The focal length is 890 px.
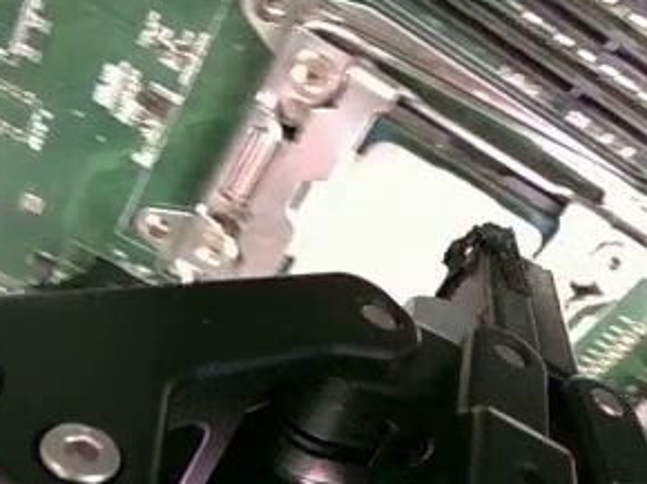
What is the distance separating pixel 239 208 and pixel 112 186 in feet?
0.097

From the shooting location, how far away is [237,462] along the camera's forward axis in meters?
0.110

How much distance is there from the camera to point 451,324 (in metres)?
0.133

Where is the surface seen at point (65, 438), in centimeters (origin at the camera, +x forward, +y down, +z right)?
(7.6, 1.7, -2.2)

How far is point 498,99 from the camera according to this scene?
16.6 centimetres

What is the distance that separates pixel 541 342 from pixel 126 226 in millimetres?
102

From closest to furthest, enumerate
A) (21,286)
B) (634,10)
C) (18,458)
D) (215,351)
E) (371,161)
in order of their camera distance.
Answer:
(18,458) < (215,351) < (634,10) < (371,161) < (21,286)

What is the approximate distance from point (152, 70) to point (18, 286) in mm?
68

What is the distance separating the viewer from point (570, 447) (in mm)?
112

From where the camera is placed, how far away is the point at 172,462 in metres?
0.097

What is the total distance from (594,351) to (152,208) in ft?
0.337

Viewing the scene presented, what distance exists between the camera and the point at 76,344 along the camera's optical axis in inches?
3.47

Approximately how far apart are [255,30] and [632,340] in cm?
10.4

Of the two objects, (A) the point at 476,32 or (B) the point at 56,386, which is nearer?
(B) the point at 56,386

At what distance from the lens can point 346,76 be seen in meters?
0.167

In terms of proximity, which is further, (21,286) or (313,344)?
(21,286)

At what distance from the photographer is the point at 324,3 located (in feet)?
0.540

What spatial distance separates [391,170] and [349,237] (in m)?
0.018

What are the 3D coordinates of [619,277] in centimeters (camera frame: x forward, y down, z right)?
(18.0, 0.7, 6.2)

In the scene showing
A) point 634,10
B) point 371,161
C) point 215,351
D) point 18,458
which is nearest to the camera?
point 18,458

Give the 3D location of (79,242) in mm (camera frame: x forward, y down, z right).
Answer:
(206, 1, -54)

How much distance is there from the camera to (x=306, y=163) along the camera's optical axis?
0.177 m

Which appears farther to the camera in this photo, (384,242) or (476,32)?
(384,242)
